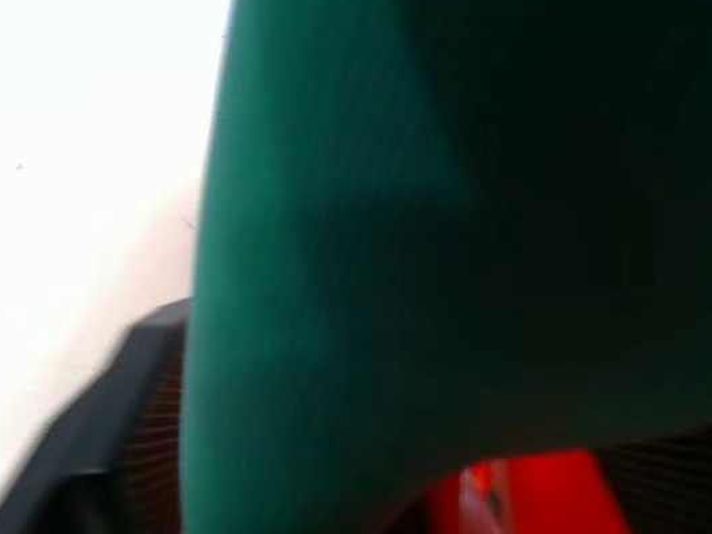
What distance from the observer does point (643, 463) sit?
6.9 cm

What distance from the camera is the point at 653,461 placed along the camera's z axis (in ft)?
0.225

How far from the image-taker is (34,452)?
63mm

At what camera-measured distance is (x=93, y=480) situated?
57 millimetres

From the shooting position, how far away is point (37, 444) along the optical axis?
0.064 metres

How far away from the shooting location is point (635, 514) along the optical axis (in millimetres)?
72
